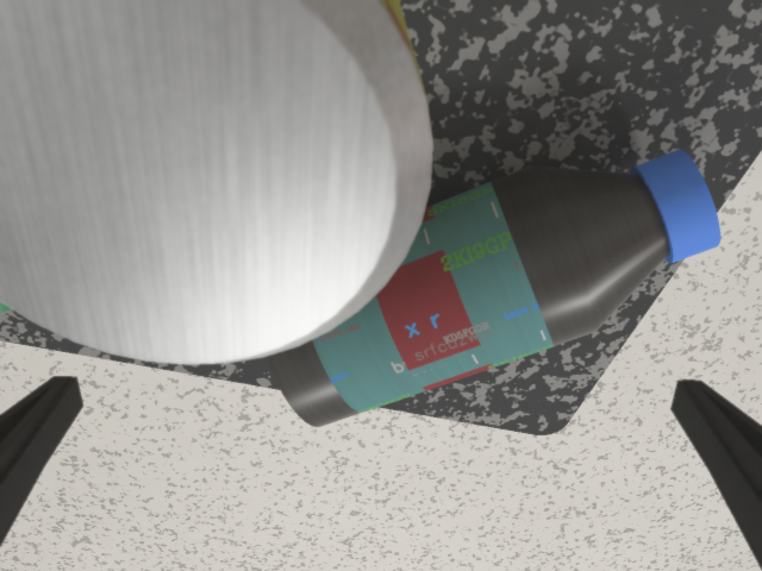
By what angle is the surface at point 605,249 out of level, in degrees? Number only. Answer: 38
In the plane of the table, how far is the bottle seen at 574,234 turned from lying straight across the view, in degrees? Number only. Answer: 24
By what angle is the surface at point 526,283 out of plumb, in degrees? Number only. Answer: 63
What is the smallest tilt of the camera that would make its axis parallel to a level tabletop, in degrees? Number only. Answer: 52
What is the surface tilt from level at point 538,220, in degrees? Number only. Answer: 58
